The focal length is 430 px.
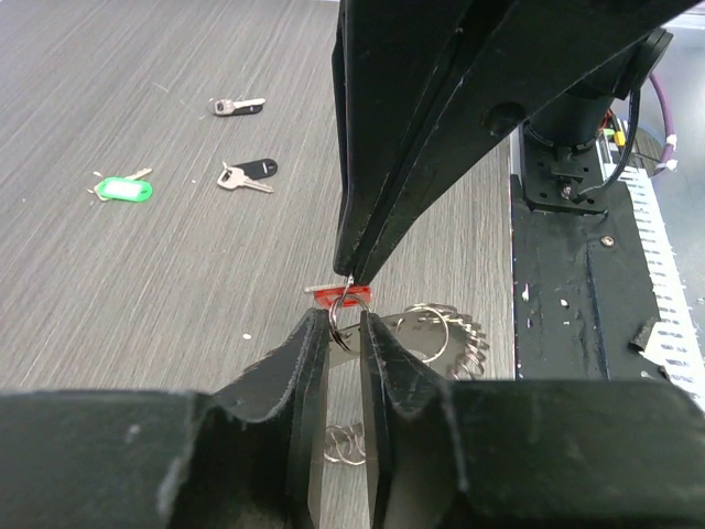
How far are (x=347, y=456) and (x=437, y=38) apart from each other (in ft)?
0.803

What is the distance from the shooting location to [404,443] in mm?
48

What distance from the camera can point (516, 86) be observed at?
82 mm

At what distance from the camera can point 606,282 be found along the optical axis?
33.0 cm

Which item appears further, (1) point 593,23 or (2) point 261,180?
(2) point 261,180

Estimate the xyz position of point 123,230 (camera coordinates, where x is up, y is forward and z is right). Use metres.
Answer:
(0.031, 0.366, -0.195)

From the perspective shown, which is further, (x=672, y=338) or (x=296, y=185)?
(x=296, y=185)

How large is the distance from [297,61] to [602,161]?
13.81 inches

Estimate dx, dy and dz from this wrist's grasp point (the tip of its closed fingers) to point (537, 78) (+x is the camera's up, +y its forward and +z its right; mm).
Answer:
(53, -70, 37)

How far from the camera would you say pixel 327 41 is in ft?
1.760

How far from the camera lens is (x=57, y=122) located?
44.9 centimetres

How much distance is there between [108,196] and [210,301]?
155 mm

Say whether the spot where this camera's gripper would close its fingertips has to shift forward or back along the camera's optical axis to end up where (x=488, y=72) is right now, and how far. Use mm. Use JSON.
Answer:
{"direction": "back", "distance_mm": 69}

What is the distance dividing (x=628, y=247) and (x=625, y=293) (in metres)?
0.048

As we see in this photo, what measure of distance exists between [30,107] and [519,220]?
0.519 meters

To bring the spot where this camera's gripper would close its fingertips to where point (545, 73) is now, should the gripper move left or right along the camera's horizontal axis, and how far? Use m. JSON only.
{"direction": "right", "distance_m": 0.038}

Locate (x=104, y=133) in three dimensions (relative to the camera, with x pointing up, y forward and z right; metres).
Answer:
(0.136, 0.438, -0.255)

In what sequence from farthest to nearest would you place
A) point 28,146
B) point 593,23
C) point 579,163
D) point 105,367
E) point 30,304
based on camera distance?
point 28,146, point 579,163, point 30,304, point 105,367, point 593,23

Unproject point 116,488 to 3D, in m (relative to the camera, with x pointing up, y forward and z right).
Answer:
(-0.016, 0.030, -0.017)

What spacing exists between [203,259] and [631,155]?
408 millimetres

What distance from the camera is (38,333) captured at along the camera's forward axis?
0.312 m

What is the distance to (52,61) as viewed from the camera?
514mm

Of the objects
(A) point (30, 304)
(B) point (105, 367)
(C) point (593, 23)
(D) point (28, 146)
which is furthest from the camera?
(D) point (28, 146)

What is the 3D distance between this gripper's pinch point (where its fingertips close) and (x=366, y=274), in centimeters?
1.8

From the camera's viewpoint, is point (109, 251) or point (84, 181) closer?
point (109, 251)

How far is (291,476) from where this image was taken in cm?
6.1

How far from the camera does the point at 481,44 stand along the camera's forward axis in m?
0.076
